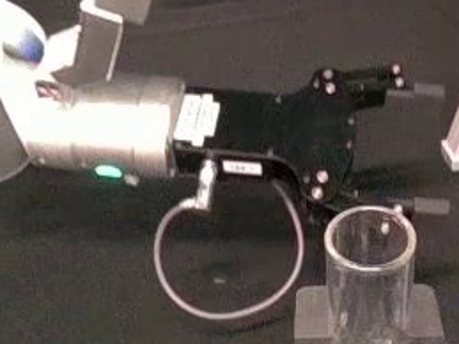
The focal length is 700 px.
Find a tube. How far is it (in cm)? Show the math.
Position in the image: (371, 242)
Opposite edges: (330, 328), (408, 328)
Size in the image = 408 - 330 = 78 px
Real size ≈ 1.6 cm
Distance = focal length × real size / size in the image = 700 × 1.6 / 78 = 14.4 cm
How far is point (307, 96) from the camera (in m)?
0.395
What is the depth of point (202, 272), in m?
0.445
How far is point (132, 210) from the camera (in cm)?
49.8
